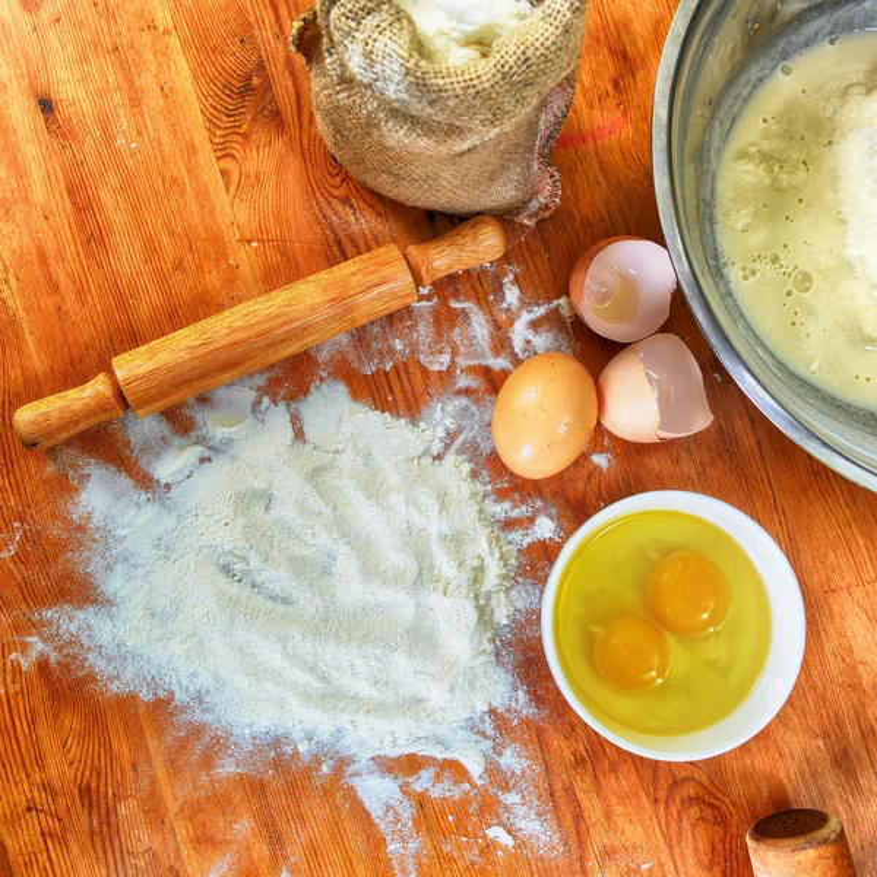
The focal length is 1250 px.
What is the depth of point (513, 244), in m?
0.598
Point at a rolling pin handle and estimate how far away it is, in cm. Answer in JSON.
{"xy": [69, 412], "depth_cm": 56.1}
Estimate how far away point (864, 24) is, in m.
0.601
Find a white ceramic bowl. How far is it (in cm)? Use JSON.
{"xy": [779, 639], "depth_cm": 57.5}
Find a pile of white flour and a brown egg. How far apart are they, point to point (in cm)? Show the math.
Pile of white flour: pixel (300, 578), depth ≈ 58.9 cm
Brown egg: pixel (544, 415), depth ≈ 55.9 cm
Difference in the image plane ≈ 13.5 cm
Depth difference = 58.9 - 55.9 = 3.0 cm
Straight-line distance = √(difference in the image plane² + depth difference²) = √(13.5² + 3.0²) = 13.8 cm
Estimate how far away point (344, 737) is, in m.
0.594
